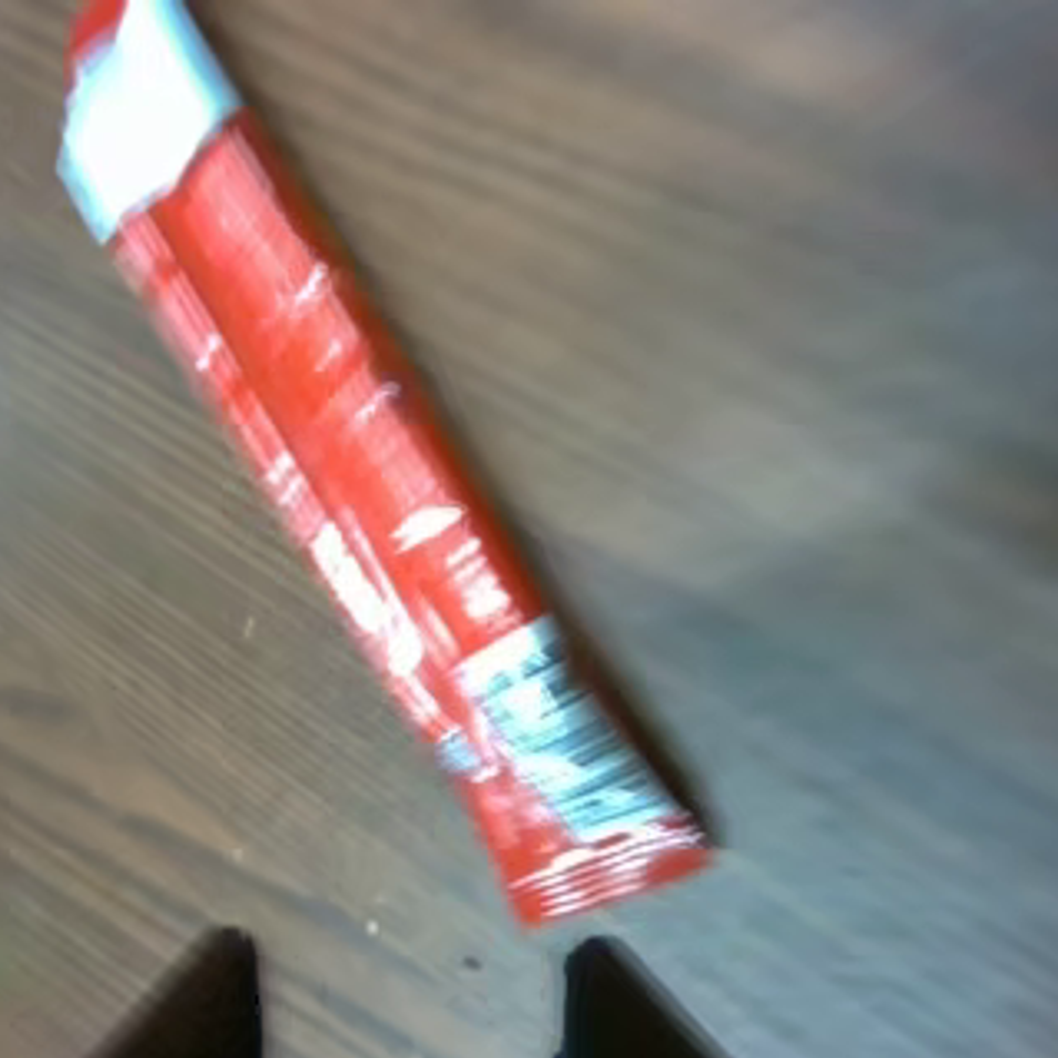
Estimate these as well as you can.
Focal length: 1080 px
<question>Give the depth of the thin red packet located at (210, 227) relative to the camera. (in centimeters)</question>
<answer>16.0 cm</answer>
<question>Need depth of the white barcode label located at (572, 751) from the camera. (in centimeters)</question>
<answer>15.1 cm</answer>
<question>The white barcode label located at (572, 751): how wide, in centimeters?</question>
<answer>1.6 cm</answer>
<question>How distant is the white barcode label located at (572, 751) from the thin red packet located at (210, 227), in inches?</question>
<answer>3.7 in</answer>
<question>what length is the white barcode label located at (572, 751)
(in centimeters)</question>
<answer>3.2 cm</answer>
